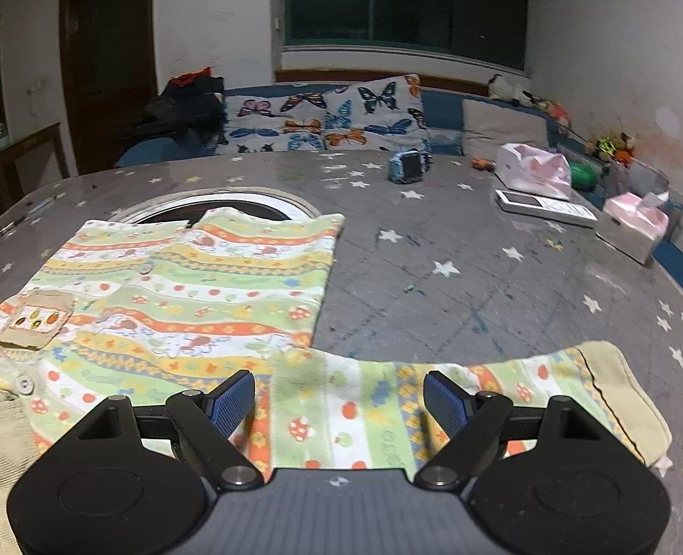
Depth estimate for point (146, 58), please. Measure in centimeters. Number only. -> 164.9
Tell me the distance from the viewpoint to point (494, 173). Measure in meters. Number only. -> 0.530
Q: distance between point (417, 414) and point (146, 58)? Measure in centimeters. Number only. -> 253.8
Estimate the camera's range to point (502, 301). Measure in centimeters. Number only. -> 24.7
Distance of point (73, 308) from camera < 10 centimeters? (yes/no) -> no
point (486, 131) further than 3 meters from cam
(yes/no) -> no
